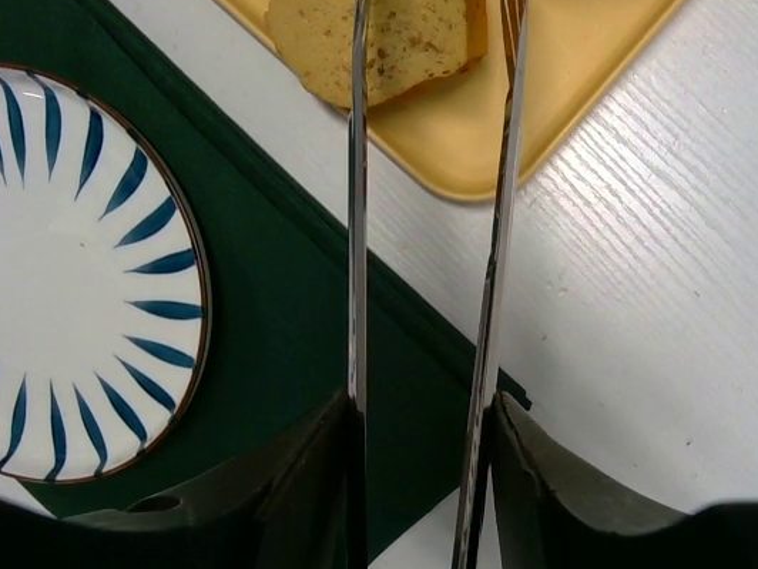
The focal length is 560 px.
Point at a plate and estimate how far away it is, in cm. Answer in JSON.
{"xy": [100, 290], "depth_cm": 27.3}
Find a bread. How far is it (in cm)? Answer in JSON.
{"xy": [426, 33], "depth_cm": 19.9}
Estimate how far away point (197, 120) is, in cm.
23.7
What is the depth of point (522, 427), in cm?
11.4
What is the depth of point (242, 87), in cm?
25.5
